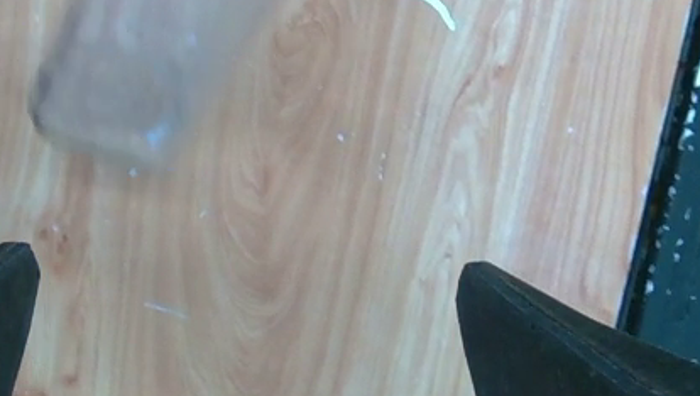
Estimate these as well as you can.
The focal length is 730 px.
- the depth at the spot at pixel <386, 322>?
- 360 millimeters
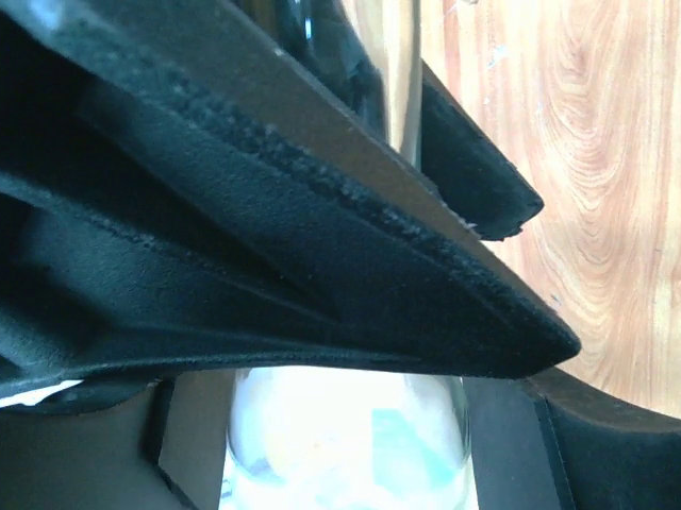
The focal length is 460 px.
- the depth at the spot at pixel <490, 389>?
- 82 millimeters
